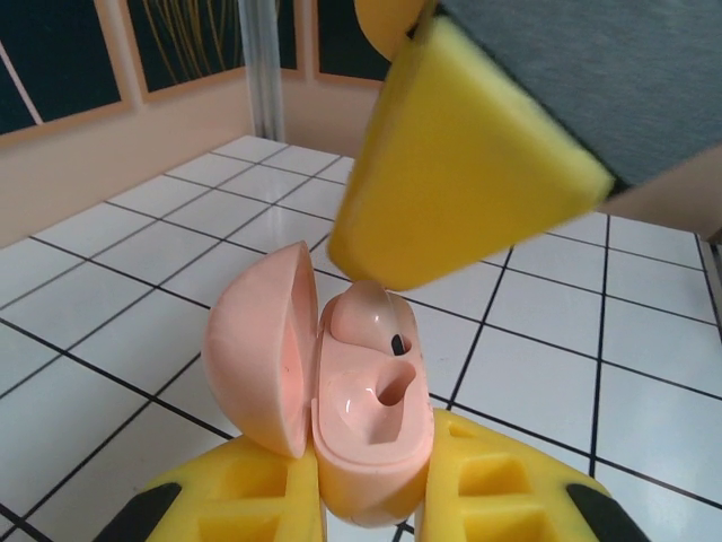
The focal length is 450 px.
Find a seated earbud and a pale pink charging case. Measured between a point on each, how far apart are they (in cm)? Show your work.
Seated earbud: at (364, 321), depth ~ 8.5 cm
Pale pink charging case: at (284, 381), depth ~ 6.5 cm
Offset across the image ~ 1.4 cm
Depth offset = 8.5 - 6.5 = 2.0 cm
Distance = sqrt(offset across the image**2 + depth offset**2) = sqrt(1.4**2 + 2.0**2) = 2.4 cm
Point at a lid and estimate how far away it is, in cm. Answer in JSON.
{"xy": [260, 344], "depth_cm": 6.5}
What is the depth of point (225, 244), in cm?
50.5
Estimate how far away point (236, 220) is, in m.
0.549
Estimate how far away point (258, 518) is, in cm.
5.7
